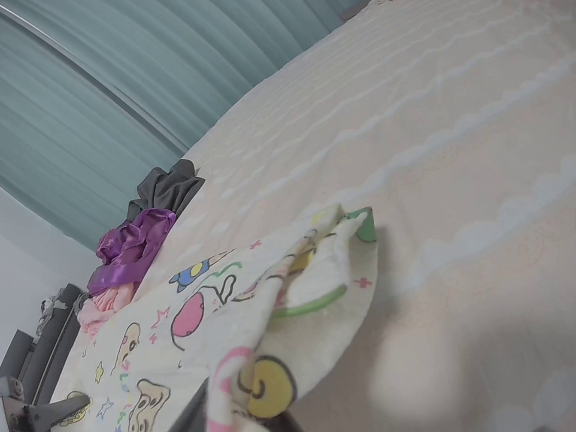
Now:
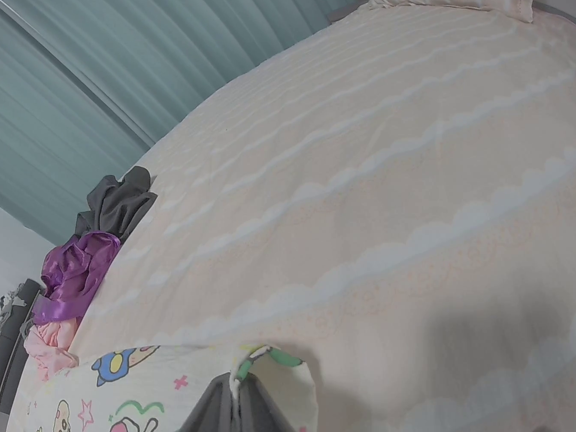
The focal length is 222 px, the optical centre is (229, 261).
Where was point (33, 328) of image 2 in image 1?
[87, 300]
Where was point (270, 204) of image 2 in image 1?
[317, 150]
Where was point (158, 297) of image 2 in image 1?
[223, 237]
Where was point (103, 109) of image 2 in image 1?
[138, 120]
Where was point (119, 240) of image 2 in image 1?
[174, 215]
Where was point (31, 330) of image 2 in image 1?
[85, 303]
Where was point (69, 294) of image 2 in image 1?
[128, 260]
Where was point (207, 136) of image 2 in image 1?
[245, 128]
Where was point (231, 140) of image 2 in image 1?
[271, 124]
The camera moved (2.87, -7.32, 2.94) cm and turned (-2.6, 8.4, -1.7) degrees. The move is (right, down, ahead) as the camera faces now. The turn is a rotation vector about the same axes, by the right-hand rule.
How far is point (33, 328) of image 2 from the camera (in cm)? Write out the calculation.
In image 1: (87, 300)
Lens distortion: too large to triangulate
Estimated depth ~ 32.6 cm
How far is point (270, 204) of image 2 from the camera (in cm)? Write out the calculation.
In image 1: (317, 150)
Lens distortion: too large to triangulate
Estimated depth ~ 18.2 cm
